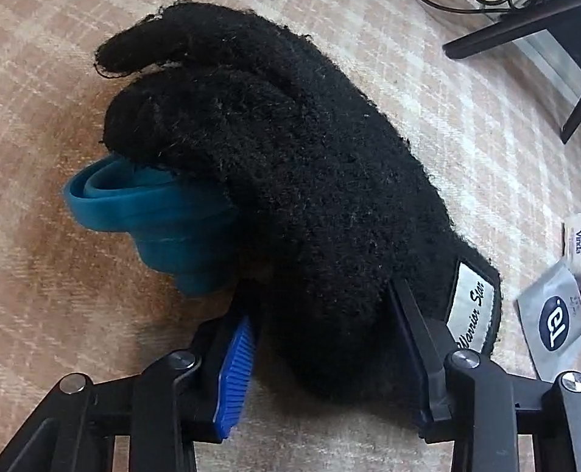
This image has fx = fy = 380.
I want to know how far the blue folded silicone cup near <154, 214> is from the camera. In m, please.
0.080 metres
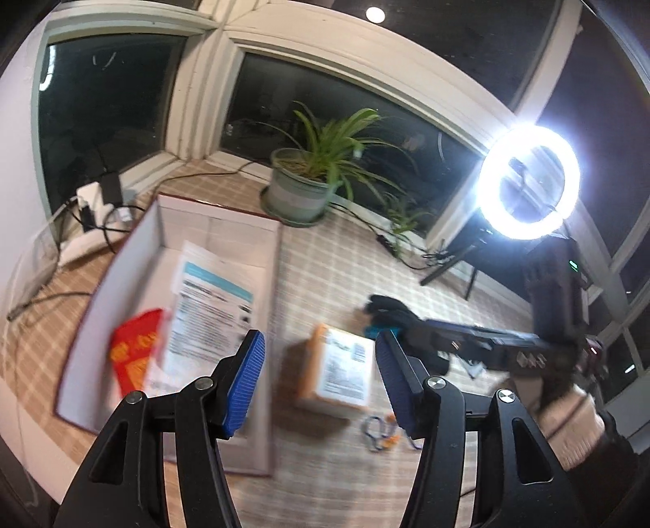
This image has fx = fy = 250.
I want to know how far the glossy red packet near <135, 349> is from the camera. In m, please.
0.194 metres
